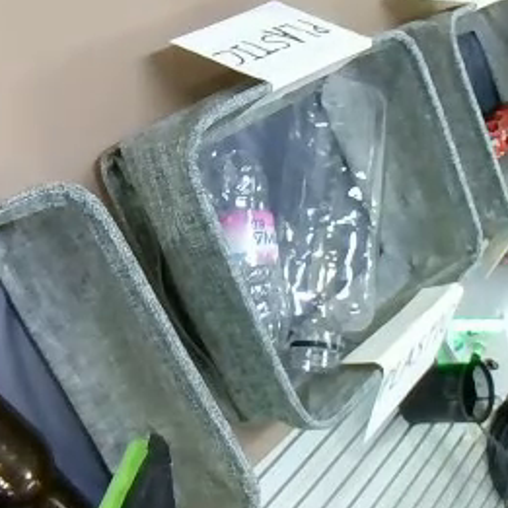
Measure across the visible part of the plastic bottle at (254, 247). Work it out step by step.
Actual size ~ 15.5 cm
Opposite edges: (229, 146), (278, 340)
Apparent size = sqrt((278 - 229)**2 + (340 - 146)**2) = 200 px
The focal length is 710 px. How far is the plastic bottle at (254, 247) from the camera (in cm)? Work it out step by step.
Distance = focal length * actual size / apparent size = 710 * 15.5 / 200 = 55.0 cm
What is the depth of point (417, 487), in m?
0.905
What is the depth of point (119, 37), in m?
0.482
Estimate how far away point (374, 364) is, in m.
0.512
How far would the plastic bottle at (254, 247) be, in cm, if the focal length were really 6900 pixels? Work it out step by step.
Distance = focal length * actual size / apparent size = 6900 * 15.5 / 200 = 534.8 cm
